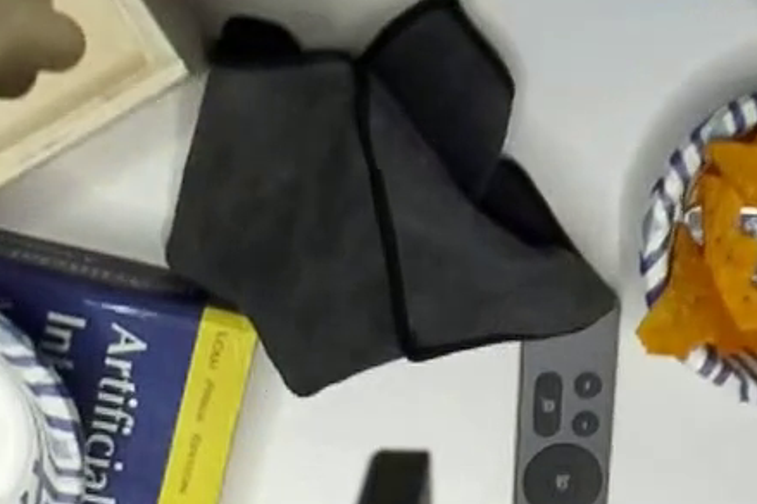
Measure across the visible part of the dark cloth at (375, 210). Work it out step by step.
Physical size ≈ 13.7 cm
Opposite edges: (338, 50), (410, 359)
Size in the image = √((410 − 338)² + (359 − 50)²) = 317 px
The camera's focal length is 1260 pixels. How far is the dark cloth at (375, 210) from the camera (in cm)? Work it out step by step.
Distance = focal length × physical size ÷ size in the image = 1260 × 13.7 ÷ 317 = 54.5 cm
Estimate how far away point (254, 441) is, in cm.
59.6
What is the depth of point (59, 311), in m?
0.53
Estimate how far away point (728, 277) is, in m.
0.59
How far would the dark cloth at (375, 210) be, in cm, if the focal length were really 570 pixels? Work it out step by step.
Distance = focal length × physical size ÷ size in the image = 570 × 13.7 ÷ 317 = 24.6 cm
